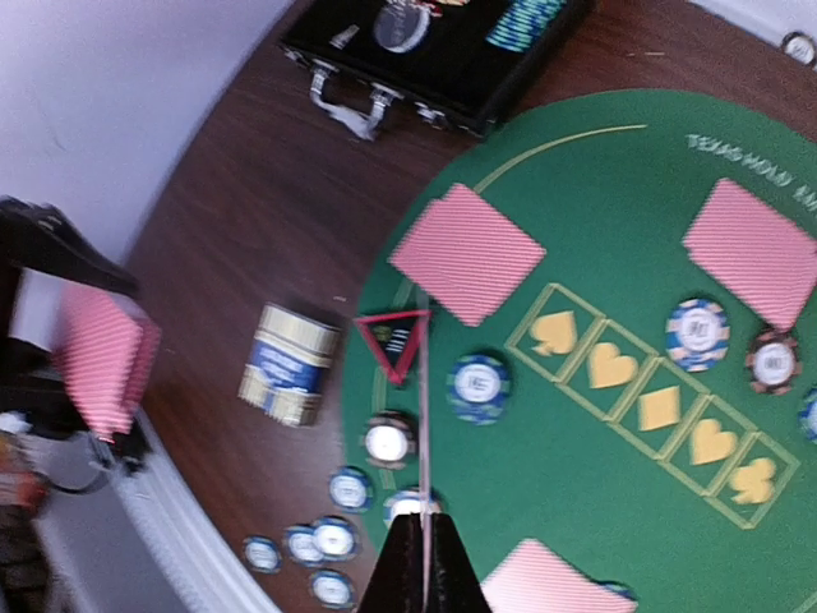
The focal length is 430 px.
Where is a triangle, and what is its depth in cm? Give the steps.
Location: (392, 335)
Edges: (392, 313), (399, 384)
Apparent size = √((399 - 392)² + (384 - 313)²) = 71 px
Actual size ≈ 5.4 cm
Distance from the camera = focal length · actual size / apparent size = 430 · 5.4 / 71 = 32.7 cm
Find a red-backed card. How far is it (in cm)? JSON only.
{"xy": [742, 242], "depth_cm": 23.8}
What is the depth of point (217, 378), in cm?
41.4
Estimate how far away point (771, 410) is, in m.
0.214
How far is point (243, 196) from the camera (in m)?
0.445
